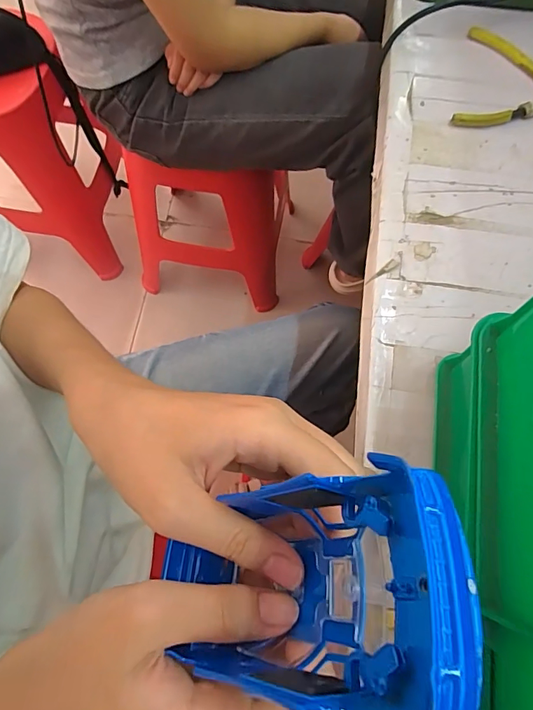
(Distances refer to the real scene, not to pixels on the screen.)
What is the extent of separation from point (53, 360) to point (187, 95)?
1.705 feet

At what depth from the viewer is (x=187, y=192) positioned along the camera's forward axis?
4.156 feet

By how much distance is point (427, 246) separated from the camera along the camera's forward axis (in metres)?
0.379

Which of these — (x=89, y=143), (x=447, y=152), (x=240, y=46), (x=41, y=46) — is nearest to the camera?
(x=447, y=152)

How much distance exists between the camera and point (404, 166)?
41.0cm

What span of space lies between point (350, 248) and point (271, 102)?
0.317 metres

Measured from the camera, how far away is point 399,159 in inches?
16.26

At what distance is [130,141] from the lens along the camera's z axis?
0.671 metres

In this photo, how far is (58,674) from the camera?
0.148 metres

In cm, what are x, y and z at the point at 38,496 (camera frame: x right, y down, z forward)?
(-15.6, 9.6, 29.4)

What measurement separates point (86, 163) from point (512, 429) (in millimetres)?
1075

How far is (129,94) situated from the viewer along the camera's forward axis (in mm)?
598

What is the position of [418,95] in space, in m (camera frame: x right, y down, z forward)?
(0.160, -0.275, 0.443)

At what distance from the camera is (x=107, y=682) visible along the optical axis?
138 millimetres

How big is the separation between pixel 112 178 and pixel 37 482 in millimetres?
991

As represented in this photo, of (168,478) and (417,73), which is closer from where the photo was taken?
(168,478)

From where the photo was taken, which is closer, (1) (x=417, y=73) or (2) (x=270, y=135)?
(1) (x=417, y=73)

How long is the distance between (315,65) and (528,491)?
1.936 ft

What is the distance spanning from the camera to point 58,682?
0.483ft

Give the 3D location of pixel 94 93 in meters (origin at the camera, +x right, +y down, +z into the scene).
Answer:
(-0.253, -0.385, 0.619)

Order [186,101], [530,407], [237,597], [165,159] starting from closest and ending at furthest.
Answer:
[237,597] → [530,407] → [186,101] → [165,159]

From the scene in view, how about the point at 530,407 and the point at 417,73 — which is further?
the point at 417,73

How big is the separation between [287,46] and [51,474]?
621 mm
